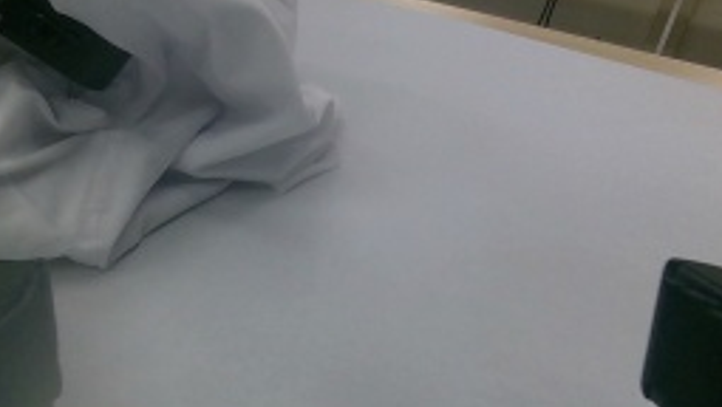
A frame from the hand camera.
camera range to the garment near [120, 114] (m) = 0.20
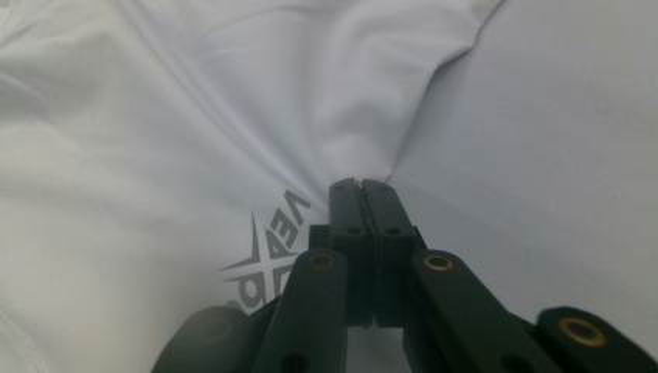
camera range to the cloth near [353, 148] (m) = 0.13
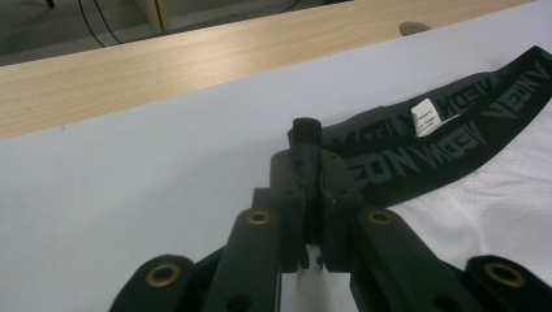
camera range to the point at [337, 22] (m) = 0.31
